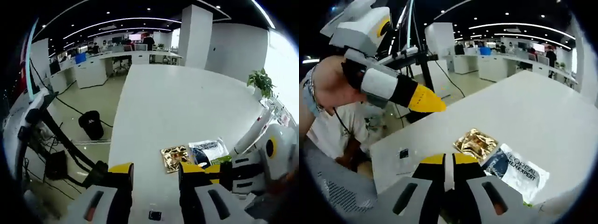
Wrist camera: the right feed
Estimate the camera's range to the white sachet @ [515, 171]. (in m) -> 0.107
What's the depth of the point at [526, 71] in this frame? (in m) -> 0.618
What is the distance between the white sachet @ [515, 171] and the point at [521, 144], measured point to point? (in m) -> 0.063
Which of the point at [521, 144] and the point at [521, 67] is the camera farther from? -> point at [521, 67]
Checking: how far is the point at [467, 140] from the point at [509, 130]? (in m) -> 0.099
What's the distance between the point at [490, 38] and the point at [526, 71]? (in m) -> 5.113
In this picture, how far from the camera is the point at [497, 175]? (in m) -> 0.113
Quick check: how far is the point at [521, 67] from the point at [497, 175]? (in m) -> 3.716
